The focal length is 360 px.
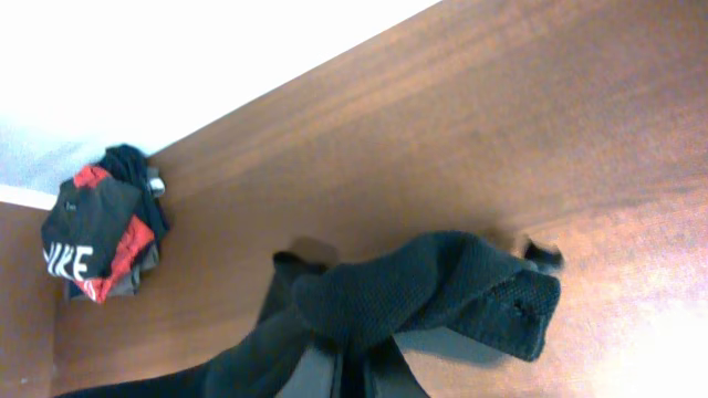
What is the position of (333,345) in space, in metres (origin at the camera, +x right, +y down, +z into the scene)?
(-0.004, 0.030, 0.073)

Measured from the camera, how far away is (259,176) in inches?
27.35

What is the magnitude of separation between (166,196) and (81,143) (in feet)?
0.69

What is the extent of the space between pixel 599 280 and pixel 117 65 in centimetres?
78.7

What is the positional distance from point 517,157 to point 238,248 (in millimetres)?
499

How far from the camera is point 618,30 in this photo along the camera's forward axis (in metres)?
0.48

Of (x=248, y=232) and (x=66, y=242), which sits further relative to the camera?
(x=66, y=242)

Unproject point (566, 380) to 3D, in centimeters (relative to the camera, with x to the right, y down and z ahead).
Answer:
(25.2, 21.3, 41.4)

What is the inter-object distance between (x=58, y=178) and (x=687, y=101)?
120.4 centimetres

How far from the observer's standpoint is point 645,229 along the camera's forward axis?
1.367 ft

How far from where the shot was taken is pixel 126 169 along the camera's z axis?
2.519ft

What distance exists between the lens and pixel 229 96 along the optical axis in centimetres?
73.4

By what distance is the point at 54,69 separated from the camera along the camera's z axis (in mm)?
588

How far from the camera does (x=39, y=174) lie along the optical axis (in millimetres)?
838

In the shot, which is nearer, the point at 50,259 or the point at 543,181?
the point at 543,181

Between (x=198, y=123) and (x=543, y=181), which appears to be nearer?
(x=543, y=181)

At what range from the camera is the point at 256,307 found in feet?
2.04

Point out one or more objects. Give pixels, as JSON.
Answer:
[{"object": "shirt", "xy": [444, 293]}]
